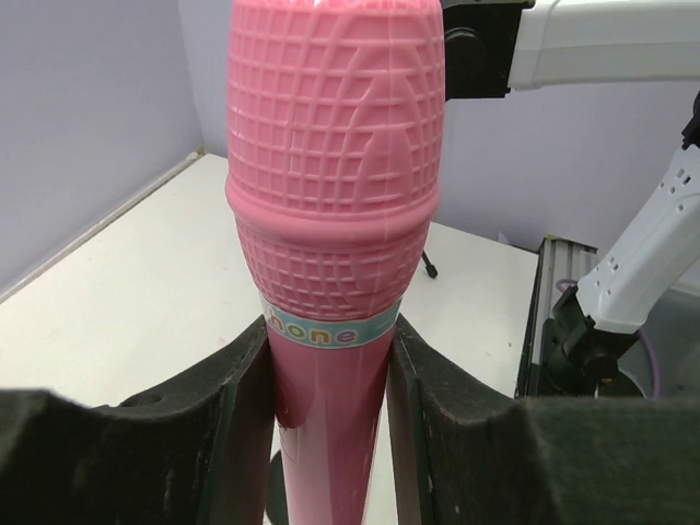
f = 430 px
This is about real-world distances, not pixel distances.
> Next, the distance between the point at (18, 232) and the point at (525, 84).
69.8 centimetres.
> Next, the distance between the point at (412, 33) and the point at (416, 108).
1.2 centimetres.
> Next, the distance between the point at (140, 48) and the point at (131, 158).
18.7 centimetres.
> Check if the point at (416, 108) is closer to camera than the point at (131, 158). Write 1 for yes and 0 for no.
1
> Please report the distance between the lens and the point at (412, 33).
6.9 centimetres.
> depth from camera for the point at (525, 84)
28.0 centimetres.
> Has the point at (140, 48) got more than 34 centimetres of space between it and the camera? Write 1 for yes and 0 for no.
1
